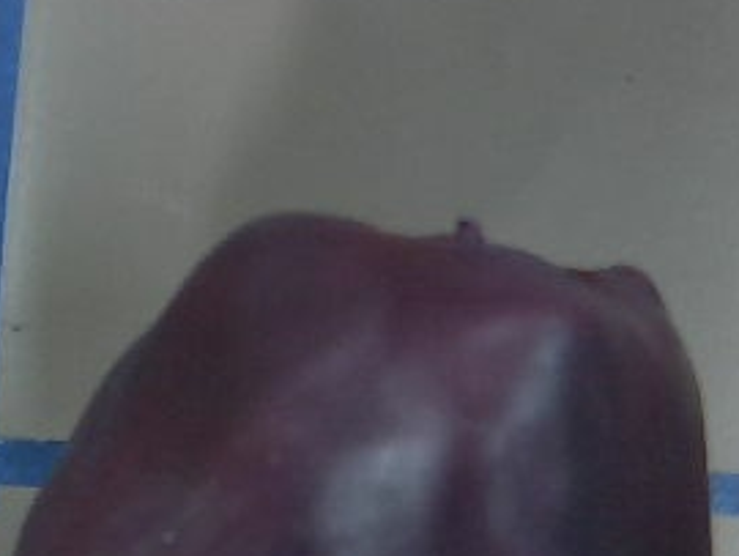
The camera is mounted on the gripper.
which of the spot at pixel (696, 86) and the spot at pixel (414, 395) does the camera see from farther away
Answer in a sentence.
I'd go with the spot at pixel (696, 86).
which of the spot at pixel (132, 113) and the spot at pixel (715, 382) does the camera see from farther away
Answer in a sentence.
I'd go with the spot at pixel (715, 382).
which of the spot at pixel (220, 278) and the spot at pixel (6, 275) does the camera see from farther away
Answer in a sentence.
I'd go with the spot at pixel (6, 275).
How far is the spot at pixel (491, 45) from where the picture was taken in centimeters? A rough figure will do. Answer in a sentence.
I'd estimate 26 centimetres.
